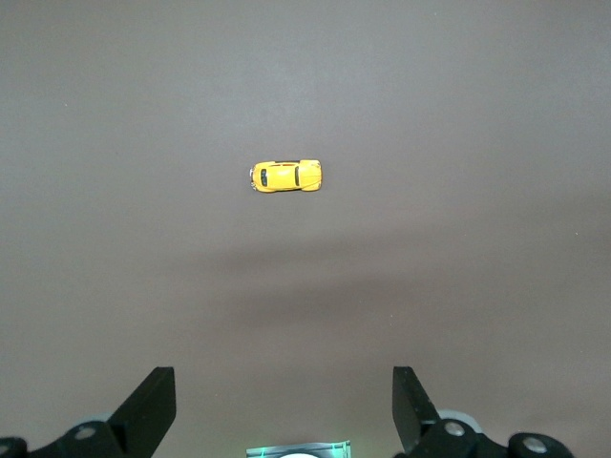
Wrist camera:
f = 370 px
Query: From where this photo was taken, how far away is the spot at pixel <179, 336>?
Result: 64.1cm
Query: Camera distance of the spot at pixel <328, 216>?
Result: 59.7cm
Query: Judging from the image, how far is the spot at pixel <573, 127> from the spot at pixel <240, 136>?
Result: 51.5cm
